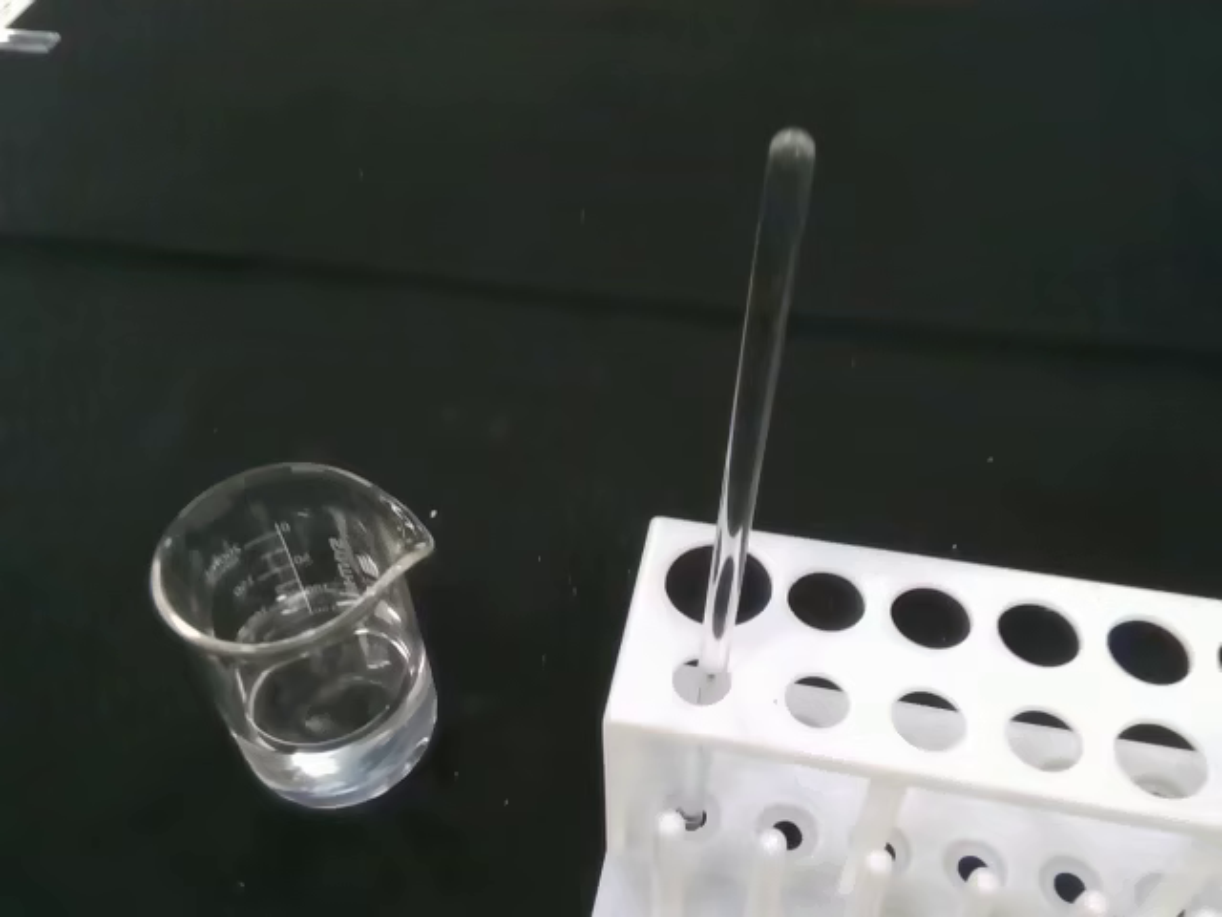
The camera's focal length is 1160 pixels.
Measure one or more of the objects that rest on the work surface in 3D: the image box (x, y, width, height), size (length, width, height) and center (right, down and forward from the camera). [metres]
1. clear glass beaker: [151, 462, 286, 346]; [0.069, 0.068, 0.099]; [-0.092, 0.058, 0.365] m

